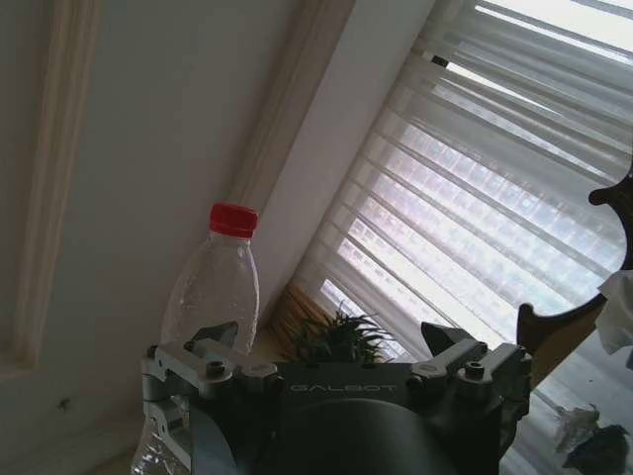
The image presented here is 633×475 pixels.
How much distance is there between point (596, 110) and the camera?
1936mm

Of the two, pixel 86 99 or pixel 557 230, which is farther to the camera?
pixel 557 230

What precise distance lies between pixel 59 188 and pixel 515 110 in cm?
232.7

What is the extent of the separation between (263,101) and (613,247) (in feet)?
6.398

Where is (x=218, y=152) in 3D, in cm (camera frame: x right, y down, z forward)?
(-50.1, -46.3, 206.1)

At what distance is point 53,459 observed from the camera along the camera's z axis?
8.499 ft

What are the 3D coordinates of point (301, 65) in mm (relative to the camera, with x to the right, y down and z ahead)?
(-56, -887, 1967)

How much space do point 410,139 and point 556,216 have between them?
38.52 inches

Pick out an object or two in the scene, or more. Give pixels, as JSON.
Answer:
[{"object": "bottle", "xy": [210, 294]}]

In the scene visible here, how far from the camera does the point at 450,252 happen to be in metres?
2.446

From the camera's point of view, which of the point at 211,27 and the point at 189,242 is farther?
the point at 189,242

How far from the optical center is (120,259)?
79.86 inches

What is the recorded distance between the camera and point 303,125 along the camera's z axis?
79.77 inches

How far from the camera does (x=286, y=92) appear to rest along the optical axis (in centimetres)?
203.4

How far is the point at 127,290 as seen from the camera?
220.4cm

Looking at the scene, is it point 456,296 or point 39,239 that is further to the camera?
point 456,296

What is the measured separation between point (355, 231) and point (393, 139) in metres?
0.704

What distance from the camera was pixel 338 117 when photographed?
2.209 metres
